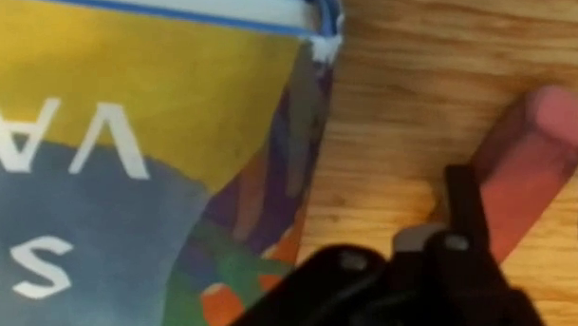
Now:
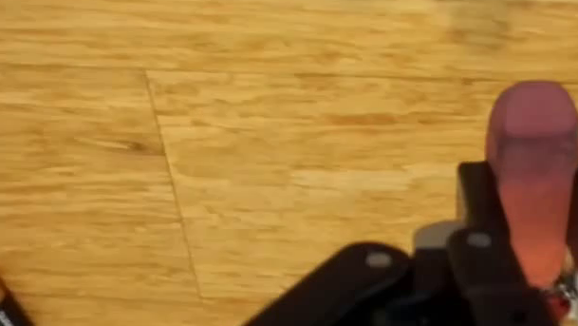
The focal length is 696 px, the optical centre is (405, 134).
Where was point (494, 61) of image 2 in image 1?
out of view
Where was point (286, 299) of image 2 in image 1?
on the gripper
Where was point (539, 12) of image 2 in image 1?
out of view
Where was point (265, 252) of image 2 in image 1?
out of view
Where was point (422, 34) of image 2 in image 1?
out of view
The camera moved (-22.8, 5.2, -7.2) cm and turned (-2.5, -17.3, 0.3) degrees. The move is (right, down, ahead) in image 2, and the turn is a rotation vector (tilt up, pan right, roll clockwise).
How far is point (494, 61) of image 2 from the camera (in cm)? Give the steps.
Match in image 1: out of view, so can't triangulate
Estimated depth ≈ 27.3 cm
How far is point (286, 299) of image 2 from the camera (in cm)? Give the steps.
Match in image 1: it moves with the camera, so can't triangulate
Estimated depth ≈ 11.0 cm
